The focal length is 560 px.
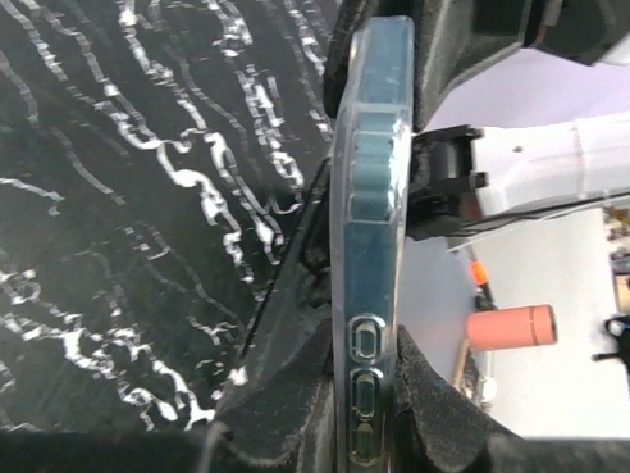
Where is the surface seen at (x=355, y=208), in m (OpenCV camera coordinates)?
(0.006, -0.004, 0.078)

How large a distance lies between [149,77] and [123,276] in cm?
13.3

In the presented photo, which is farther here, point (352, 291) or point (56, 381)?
point (56, 381)

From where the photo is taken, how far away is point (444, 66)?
156 millimetres

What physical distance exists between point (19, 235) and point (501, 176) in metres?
0.352

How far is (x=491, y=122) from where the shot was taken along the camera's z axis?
0.765 meters

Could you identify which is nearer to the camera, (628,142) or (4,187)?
(4,187)

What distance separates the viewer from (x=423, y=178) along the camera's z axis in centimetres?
48.1

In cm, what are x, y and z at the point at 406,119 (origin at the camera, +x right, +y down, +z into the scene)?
(1.4, -1.7, 8.1)

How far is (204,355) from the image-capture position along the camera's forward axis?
36.1 cm

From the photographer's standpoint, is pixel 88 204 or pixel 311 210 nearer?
pixel 88 204

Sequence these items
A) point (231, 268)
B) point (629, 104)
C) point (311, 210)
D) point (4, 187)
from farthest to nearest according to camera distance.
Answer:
point (629, 104) > point (311, 210) > point (231, 268) > point (4, 187)

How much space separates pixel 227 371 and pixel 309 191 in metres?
0.200

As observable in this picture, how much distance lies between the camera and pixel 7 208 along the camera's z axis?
0.890 feet

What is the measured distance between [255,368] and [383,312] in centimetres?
33.1

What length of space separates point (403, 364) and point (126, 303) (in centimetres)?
24.6

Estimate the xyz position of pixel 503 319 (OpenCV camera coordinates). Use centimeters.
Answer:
(29.9, 13.1, 84.6)

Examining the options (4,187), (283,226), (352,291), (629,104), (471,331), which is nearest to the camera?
(352,291)

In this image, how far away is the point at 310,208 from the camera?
0.514 metres

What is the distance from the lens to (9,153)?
0.911ft

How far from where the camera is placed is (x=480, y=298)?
0.972 meters

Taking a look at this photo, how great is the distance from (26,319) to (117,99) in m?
0.141

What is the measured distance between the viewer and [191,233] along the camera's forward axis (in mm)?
373
